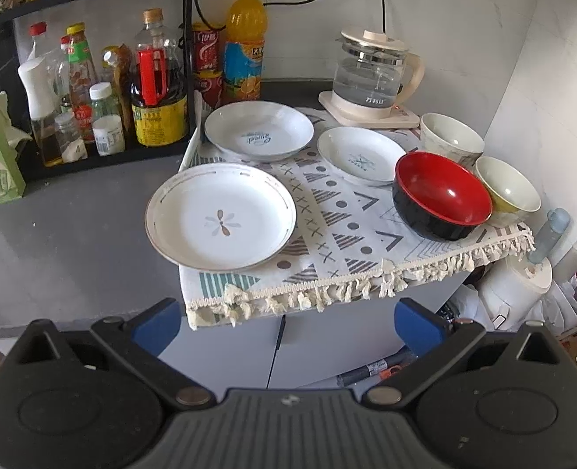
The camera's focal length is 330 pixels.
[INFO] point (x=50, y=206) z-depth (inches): 17.1
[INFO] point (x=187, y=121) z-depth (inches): 21.0
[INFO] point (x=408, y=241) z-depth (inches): 18.6
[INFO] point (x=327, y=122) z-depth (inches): 26.4
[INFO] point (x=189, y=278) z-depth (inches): 15.0
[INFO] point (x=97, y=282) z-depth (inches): 14.3
